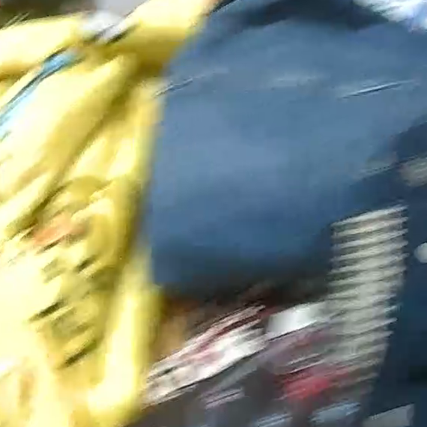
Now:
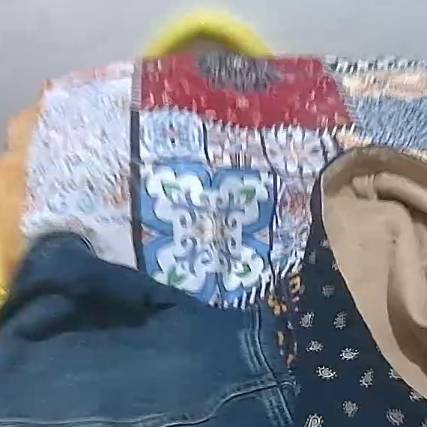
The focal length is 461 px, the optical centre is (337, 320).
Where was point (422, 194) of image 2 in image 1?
out of view
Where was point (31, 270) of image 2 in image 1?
out of view
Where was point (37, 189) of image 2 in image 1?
out of view
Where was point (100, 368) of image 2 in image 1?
[311, 46]
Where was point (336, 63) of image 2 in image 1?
out of view
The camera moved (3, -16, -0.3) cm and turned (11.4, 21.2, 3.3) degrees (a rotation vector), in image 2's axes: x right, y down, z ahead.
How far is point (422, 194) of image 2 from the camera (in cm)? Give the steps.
Match in image 1: out of view, so can't triangulate
Estimated depth: about 34.7 cm
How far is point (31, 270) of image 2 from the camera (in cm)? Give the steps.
Match in image 1: out of view, so can't triangulate
Estimated depth: about 26.8 cm
